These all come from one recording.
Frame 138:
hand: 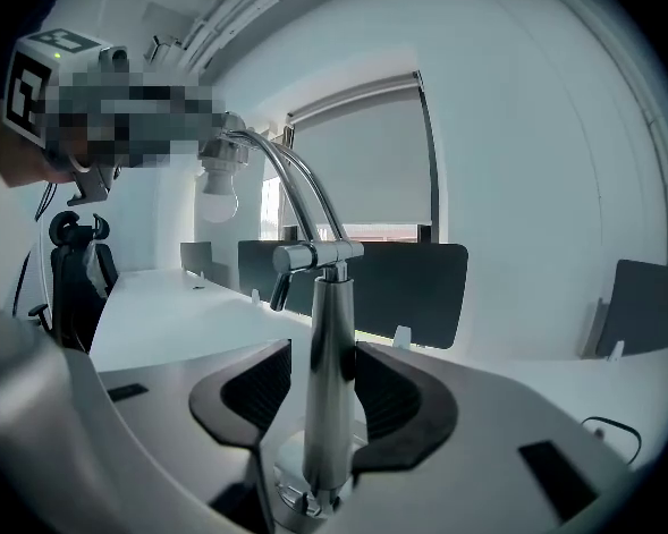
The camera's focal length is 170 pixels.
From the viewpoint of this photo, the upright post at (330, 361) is 9.0 centimeters away.
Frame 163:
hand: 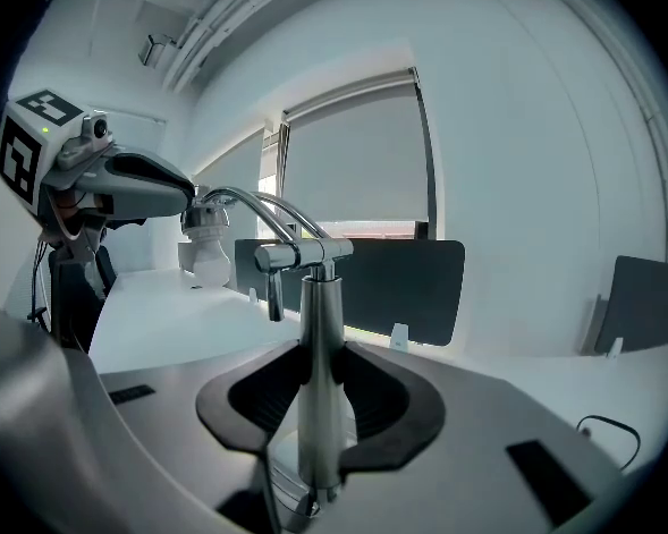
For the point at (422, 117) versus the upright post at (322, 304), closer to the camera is the upright post at (322, 304).
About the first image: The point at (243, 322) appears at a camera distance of 50.8 centimeters.
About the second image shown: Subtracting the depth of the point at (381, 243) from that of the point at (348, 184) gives 30.9 centimeters.
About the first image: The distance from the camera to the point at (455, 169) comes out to 35.4 centimeters.
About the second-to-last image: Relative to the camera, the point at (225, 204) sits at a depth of 17.6 centimeters.
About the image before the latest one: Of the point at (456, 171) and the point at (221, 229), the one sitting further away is the point at (221, 229).
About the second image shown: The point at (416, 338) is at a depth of 37.1 centimeters.
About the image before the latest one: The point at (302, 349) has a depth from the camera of 40.2 centimeters.
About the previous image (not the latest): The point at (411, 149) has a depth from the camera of 57.4 centimeters.
